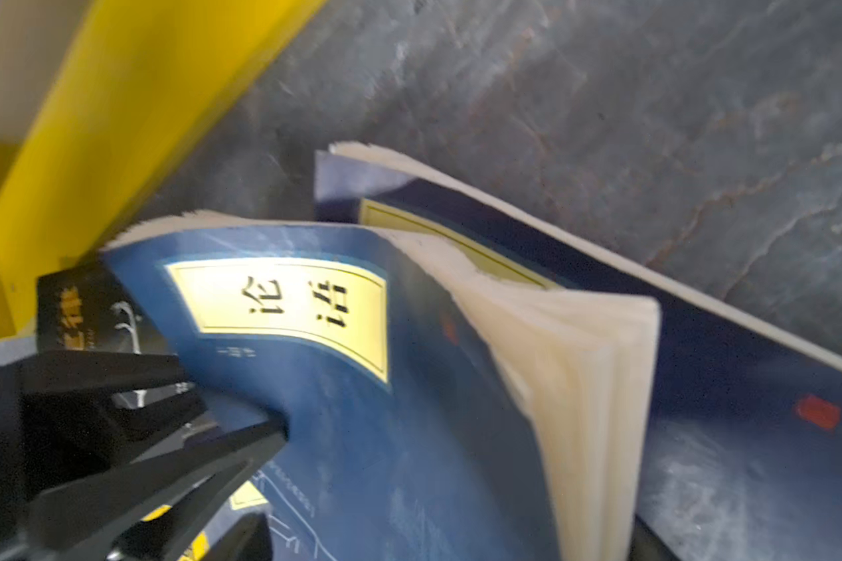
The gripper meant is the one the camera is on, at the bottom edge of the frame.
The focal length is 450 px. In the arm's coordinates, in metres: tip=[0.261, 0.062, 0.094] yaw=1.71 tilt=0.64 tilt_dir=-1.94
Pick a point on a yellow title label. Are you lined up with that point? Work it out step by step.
Yellow title label: at (262, 296)
Going straight down, the gripper lands at: (551, 397)
Offset right in the image: about -0.086 m
Offset up in the image: about 0.035 m
Image right, in the arm's axes = (cos(yaw), sin(yaw)) = (cos(1.71), sin(1.71)) = (-0.139, 0.990)
Image up, in the arm's axes = (-sin(yaw), cos(yaw)) = (-0.990, -0.139)
Move = offset right * image right + offset up * image up = -0.086 * (-0.139, 0.990) + 0.035 * (-0.990, -0.139) = (-0.023, -0.090) m
Target = tip + move = (0.261, 0.062) + (-0.023, -0.090) = (0.238, -0.028) m
Distance to move = sqrt((-0.023)^2 + (-0.090)^2) = 0.093 m
Lined up (within 0.02 m)? 0.093 >= 0.02, so no
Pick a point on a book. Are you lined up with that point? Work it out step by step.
Book: at (837, 501)
Going straight down, the gripper lands at: (551, 397)
Offset right in the image: about 0.076 m
Offset up in the image: about -0.003 m
Image right, in the arm's axes = (cos(yaw), sin(yaw)) = (cos(1.71), sin(1.71)) = (-0.139, 0.990)
Image up, in the arm's axes = (-sin(yaw), cos(yaw)) = (-0.990, -0.139)
Move = offset right * image right + offset up * image up = 0.076 * (-0.139, 0.990) + (-0.003) * (-0.990, -0.139) = (-0.008, 0.076) m
Target = tip + move = (0.261, 0.062) + (-0.008, 0.076) = (0.253, 0.138) m
Distance to move = sqrt((-0.008)^2 + 0.076^2) = 0.076 m
Lined up (within 0.02 m)? 0.076 >= 0.02, so no
